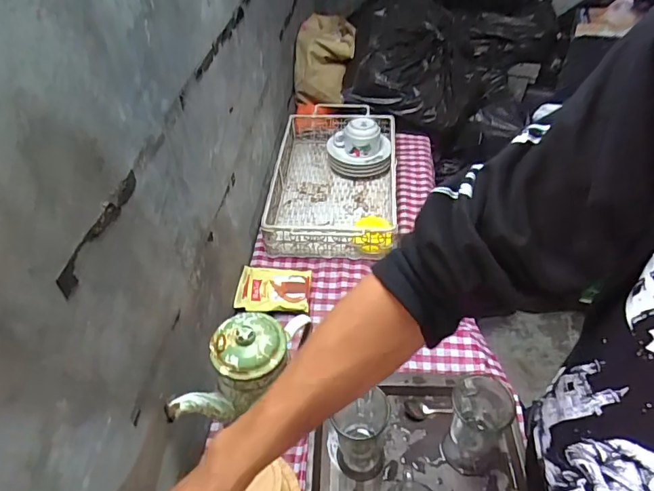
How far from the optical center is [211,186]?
67.9 centimetres

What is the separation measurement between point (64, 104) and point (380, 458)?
582mm

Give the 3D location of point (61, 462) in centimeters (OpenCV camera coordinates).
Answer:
(-20.9, 17.0, 36.5)

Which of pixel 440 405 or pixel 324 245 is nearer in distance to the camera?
pixel 440 405

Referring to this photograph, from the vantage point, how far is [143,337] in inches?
19.55

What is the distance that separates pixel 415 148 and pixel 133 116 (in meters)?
0.845

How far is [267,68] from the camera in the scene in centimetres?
95.3

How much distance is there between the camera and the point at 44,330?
13.41 inches

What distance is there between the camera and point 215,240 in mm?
706

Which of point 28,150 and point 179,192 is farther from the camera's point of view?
point 179,192

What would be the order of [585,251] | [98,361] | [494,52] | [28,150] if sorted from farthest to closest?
[494,52] > [98,361] > [28,150] > [585,251]

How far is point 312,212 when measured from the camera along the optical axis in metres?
0.972

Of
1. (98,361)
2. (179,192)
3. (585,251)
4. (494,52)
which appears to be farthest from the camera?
(494,52)

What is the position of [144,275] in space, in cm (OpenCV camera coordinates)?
(-19.1, 3.1, 48.5)

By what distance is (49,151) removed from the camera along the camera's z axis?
1.102 feet

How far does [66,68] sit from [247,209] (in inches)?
21.05

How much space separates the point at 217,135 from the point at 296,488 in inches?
19.74

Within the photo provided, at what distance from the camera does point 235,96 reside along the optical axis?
75.3 centimetres

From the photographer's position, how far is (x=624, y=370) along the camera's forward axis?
0.888 feet

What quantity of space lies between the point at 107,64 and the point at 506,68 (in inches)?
56.75

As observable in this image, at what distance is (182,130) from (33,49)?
255 millimetres

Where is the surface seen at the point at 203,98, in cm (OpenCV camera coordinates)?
(-16.7, -19.9, 63.0)

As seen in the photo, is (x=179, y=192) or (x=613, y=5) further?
(x=613, y=5)
